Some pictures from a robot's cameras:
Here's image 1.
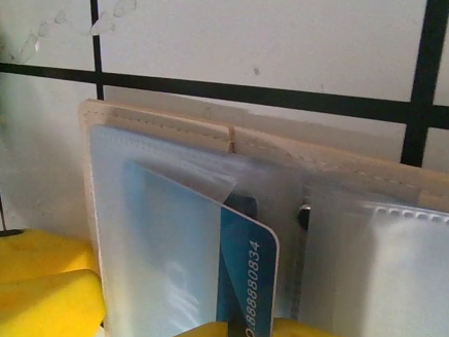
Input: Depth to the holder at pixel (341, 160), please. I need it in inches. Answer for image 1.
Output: 3.2 inches
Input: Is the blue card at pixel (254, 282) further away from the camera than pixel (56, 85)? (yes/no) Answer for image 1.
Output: no
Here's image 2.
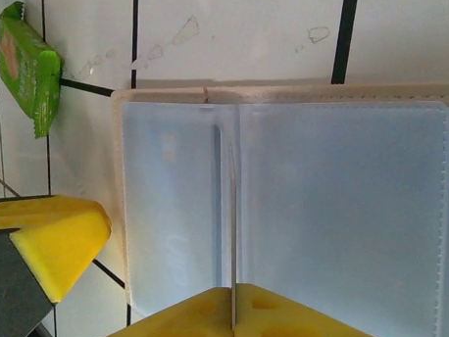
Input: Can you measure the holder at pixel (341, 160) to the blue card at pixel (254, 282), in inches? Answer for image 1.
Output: 1.2 inches
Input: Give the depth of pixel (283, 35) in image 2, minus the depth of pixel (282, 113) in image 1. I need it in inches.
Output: 1.0 inches
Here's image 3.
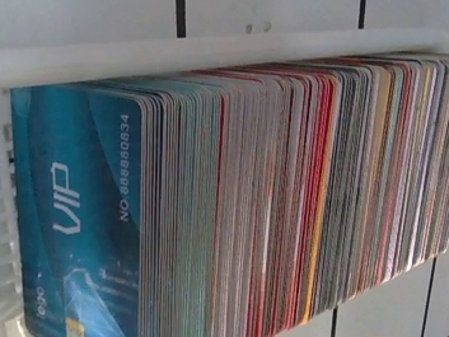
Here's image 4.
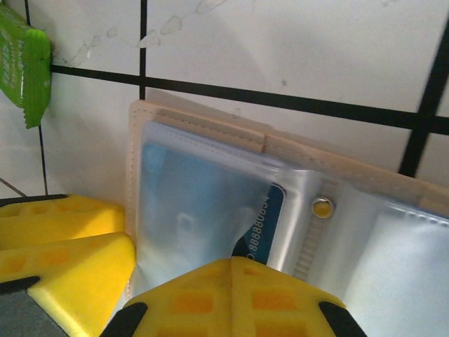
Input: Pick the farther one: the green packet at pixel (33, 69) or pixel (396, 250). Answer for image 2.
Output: the green packet at pixel (33, 69)
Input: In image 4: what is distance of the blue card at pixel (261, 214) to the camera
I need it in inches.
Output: 3.3 inches
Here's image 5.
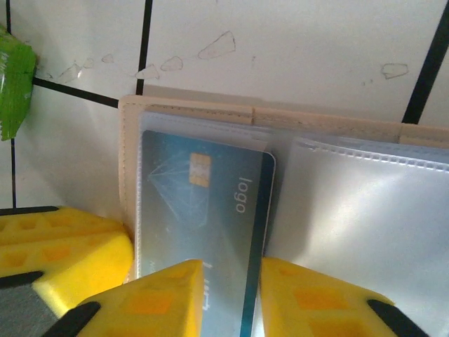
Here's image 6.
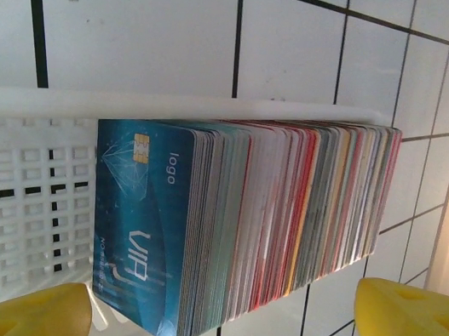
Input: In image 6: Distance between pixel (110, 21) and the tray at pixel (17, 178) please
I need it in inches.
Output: 2.9 inches
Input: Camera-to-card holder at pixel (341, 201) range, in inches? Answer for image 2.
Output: 4.0 inches
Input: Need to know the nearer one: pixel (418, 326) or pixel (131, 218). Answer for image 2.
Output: pixel (418, 326)
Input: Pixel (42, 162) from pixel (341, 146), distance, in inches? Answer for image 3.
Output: 3.6 inches
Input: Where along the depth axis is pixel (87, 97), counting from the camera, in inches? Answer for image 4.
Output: 5.6 inches
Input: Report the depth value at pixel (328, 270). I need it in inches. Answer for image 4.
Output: 3.1 inches
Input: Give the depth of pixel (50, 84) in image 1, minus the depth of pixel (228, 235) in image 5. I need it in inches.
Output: 2.2 inches
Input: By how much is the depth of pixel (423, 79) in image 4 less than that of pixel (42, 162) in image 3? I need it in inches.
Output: 2.9 inches
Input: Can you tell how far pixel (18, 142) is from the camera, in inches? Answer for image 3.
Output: 5.7 inches
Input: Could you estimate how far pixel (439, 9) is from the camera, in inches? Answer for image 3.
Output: 10.8 inches
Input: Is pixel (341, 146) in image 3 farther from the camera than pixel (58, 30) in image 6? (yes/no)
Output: yes
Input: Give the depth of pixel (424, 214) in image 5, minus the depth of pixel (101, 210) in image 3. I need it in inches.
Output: -2.1 inches
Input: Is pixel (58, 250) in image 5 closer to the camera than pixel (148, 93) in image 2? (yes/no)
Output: yes
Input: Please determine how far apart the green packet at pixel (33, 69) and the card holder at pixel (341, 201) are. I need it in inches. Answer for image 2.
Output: 7.4 inches
